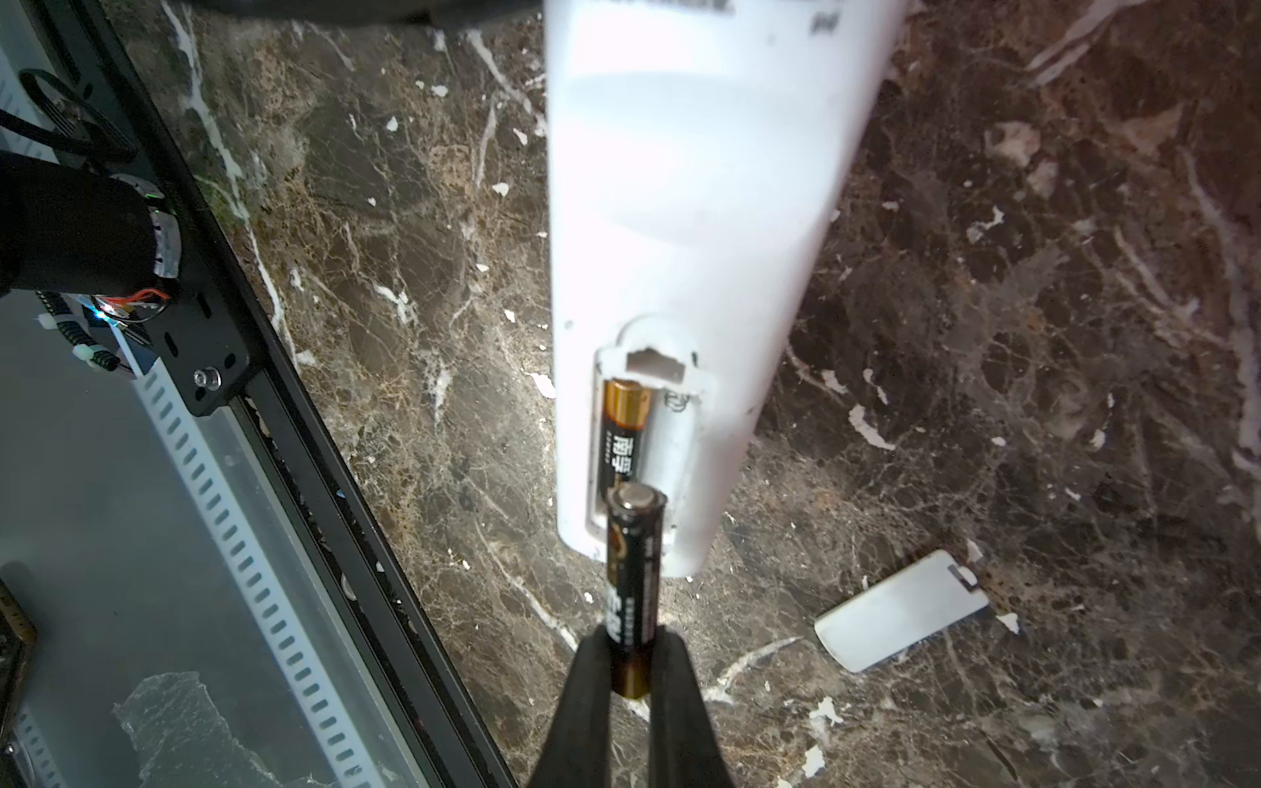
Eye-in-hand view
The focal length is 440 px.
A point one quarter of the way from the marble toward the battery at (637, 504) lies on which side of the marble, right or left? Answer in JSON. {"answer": "left"}
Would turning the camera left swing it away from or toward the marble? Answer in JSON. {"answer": "away from"}
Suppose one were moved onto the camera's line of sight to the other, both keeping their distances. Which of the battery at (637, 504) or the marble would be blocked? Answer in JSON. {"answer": "the marble"}
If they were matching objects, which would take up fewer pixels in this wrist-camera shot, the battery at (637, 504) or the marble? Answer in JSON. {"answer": "the marble"}
